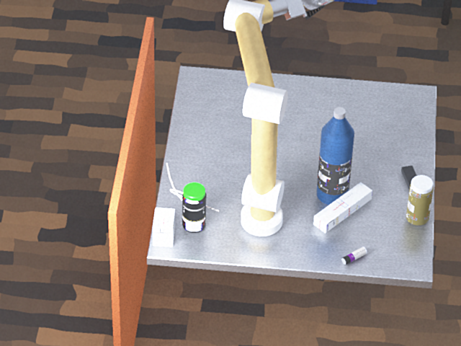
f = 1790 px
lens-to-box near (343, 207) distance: 4.80 metres
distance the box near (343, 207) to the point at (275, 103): 0.50 metres
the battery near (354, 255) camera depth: 4.70 metres
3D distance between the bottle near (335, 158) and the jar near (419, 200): 0.25 metres
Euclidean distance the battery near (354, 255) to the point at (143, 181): 0.80 metres
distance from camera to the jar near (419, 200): 4.73 metres
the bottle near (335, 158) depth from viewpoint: 4.72 metres
